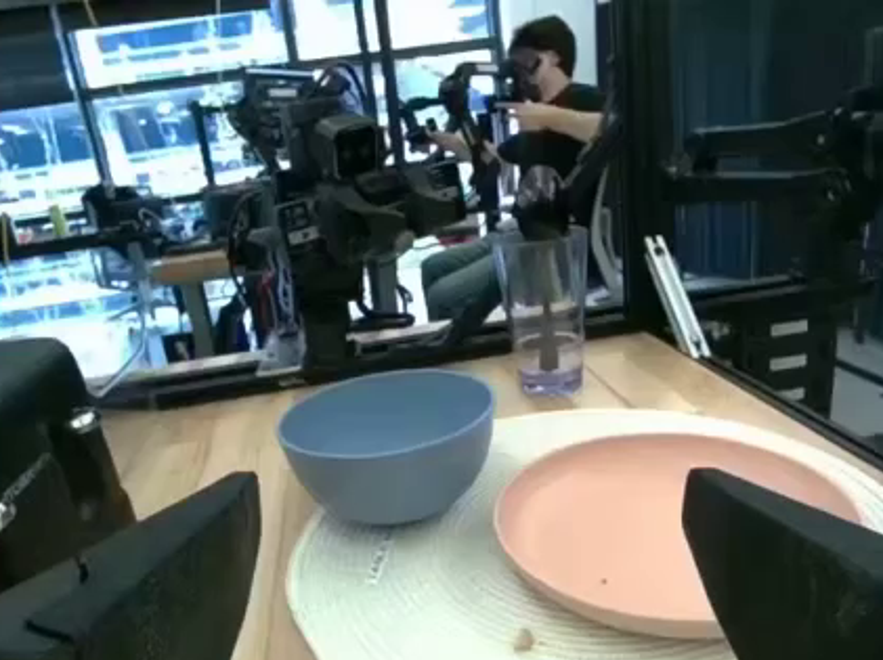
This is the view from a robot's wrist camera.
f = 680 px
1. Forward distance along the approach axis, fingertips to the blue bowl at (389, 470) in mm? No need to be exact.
That'd be 268 mm.
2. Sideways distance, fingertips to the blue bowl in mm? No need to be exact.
Probably 24 mm to the left.
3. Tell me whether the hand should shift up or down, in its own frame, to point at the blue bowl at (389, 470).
Move down.
